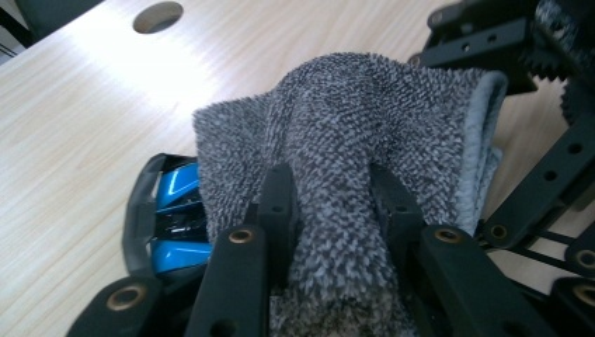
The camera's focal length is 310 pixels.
Which sits closer to the camera, the spot at (428, 252) or the spot at (79, 163), in this frame? Answer in a sentence.

The spot at (428, 252) is in front.

What's nearer the camera in this picture, the spot at (302, 61) or the spot at (299, 118)? Answer in a sentence.

It's the spot at (299, 118).

Check: the spot at (477, 48) nearer than 300 mm to camera? True or false?

True.

Estimate the camera's range to the spot at (87, 261). (in millimeters) Tell me briefly.

About 169 mm.

How far is the spot at (247, 226) from me, looking through this camera (millimeters)? Answer in a sentence.

The camera is 72 mm from the spot at (247, 226).

